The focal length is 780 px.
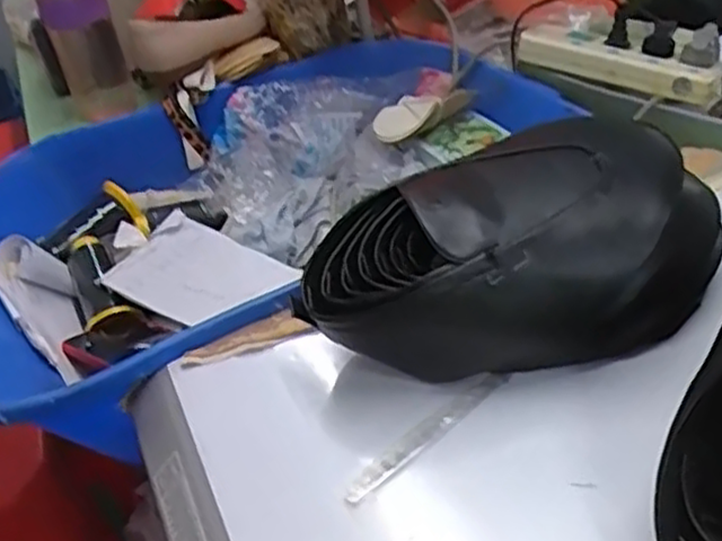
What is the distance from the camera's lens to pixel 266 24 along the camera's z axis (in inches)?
38.07

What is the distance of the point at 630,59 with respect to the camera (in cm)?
80.0

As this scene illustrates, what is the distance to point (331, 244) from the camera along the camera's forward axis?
0.510 meters

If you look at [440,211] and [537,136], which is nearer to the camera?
[440,211]

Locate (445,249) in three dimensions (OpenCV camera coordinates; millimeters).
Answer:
(50, -12, 461)

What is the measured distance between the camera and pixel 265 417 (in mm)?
493

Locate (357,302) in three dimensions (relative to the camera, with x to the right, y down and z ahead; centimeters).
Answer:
(-0.2, 1.9, 46.4)

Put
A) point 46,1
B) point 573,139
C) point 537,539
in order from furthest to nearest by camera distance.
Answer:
point 46,1
point 573,139
point 537,539

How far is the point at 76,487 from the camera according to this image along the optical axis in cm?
90.5

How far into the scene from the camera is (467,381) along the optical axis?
1.652 ft

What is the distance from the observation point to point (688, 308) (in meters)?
0.518

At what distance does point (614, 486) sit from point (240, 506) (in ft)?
0.696

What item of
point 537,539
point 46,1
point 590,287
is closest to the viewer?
point 537,539

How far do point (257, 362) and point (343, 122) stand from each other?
462 millimetres

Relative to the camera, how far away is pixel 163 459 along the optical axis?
502mm

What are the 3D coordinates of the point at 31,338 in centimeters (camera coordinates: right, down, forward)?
(-30.8, 6.4, 73.5)

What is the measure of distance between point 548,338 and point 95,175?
23.44 inches

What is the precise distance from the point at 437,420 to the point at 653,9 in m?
0.704

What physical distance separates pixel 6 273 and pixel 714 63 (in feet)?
2.440

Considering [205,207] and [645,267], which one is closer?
[645,267]

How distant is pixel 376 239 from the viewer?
1.647ft

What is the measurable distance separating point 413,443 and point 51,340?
452 millimetres

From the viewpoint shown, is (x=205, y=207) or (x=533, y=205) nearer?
(x=533, y=205)
